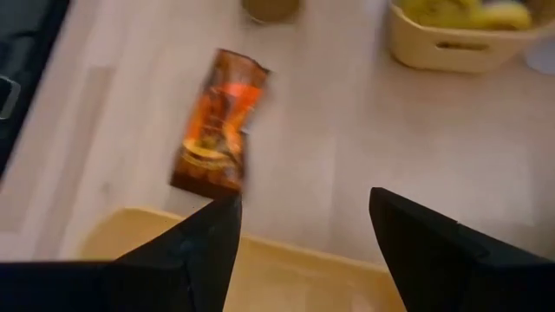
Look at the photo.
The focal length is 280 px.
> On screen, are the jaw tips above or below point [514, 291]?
Above
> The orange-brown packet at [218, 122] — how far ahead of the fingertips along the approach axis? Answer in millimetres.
132 millimetres
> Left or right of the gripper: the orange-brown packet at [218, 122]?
Left
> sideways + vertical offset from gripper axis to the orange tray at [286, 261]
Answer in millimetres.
Left: 4 millimetres, down: 96 millimetres
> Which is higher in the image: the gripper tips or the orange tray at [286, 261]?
The gripper tips
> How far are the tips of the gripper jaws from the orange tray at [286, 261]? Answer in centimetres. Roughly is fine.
12 centimetres
